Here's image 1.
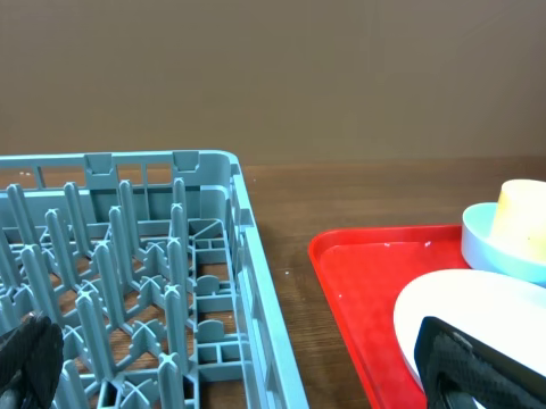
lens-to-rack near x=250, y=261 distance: 22.4 centimeters.
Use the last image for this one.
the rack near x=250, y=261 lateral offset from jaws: Right: 0.7 centimeters.
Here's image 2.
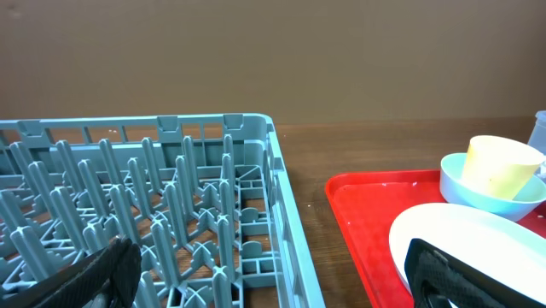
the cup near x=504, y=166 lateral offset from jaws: Right: 27.4 centimeters.
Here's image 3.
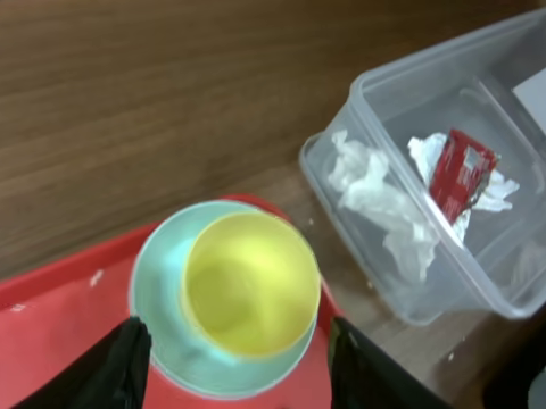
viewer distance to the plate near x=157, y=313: 21.7 centimeters.
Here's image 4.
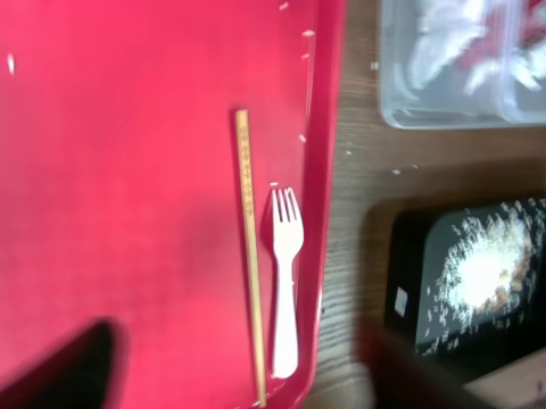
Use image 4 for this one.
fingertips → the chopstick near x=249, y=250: 17.0 centimeters.
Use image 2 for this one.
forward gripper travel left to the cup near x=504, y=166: 21.5 centimeters.
